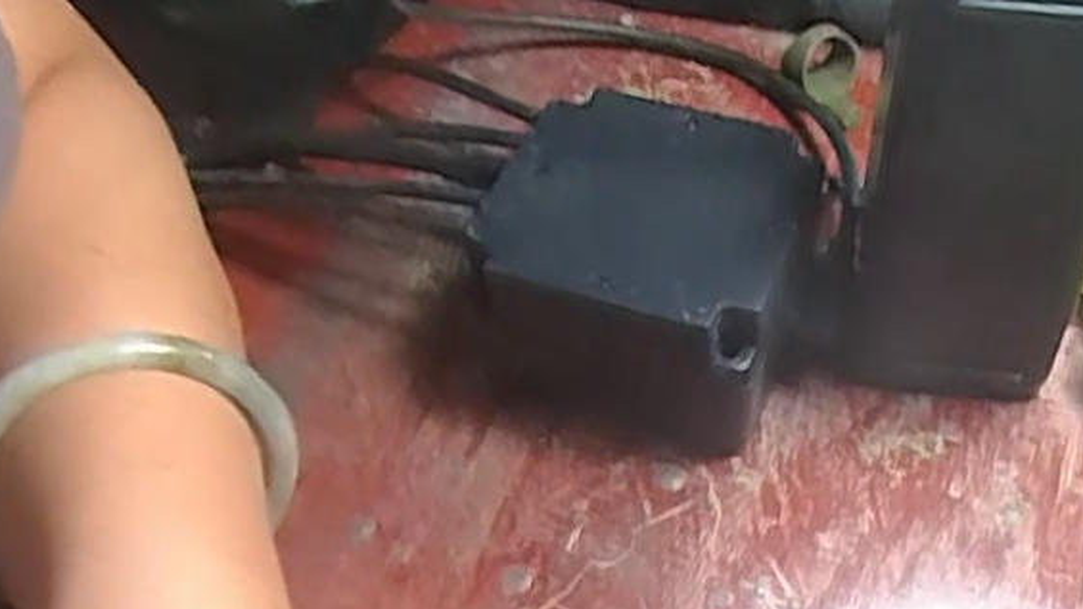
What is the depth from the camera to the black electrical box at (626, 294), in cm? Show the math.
Opposite edges: (689, 108), (593, 416)
Actual size parallel to the image plane: about 8.6 cm
Size in pixels = sqrt((689 - 593)^2 + (416 - 108)^2) = 323 px
Focal length: about 1230 px
Depth = focal length * actual size / size in pixels = 1230 * 8.6 / 323 = 32.7 cm
